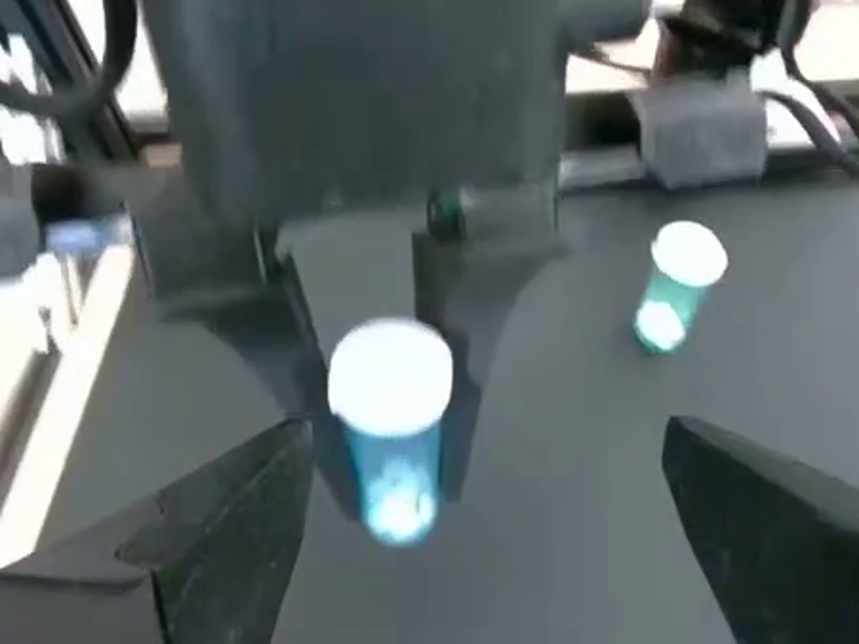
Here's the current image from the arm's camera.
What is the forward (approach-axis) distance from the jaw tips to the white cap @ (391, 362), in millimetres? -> 22 mm.
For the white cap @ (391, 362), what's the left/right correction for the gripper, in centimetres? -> Left by 1.9 cm.
